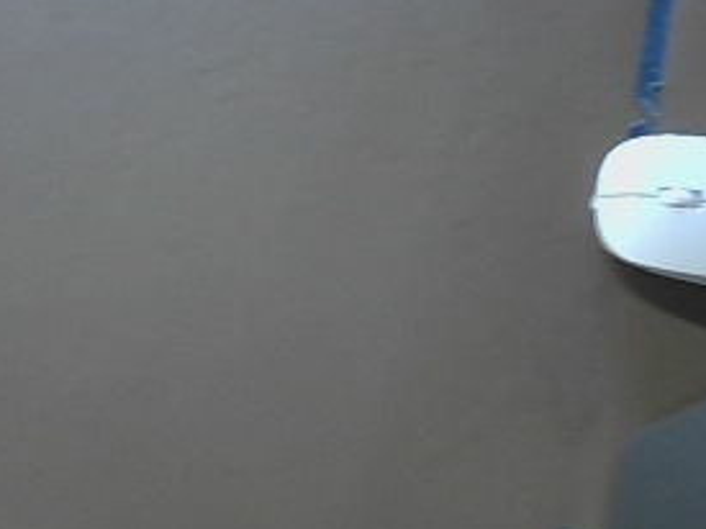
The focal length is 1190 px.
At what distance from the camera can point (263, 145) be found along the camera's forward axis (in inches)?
17.21

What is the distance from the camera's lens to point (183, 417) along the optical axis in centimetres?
39.9

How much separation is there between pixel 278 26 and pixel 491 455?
0.585 ft

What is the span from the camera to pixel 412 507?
40.6 cm

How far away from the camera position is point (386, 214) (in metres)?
0.44

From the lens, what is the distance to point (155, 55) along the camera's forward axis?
44.0 centimetres

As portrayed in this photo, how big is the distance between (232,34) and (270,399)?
5.51 inches

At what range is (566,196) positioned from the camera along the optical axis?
45.6 cm

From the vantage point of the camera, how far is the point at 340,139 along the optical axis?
0.44 meters

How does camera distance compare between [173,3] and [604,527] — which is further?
[173,3]

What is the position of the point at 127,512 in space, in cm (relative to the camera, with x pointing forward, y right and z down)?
(38.6, -7.3, 8.1)

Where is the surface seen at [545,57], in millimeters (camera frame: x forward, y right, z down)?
(474, 76, -82)

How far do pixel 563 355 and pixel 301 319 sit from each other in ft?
0.32

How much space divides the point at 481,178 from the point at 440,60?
0.05 meters

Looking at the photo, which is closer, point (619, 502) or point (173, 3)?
point (619, 502)

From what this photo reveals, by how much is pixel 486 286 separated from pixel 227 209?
9.8 cm

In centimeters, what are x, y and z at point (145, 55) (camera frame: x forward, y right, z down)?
(43.8, -7.7, -7.7)

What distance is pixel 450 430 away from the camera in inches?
16.43

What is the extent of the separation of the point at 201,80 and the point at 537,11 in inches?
5.51

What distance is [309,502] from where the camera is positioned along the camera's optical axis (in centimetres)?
39.9
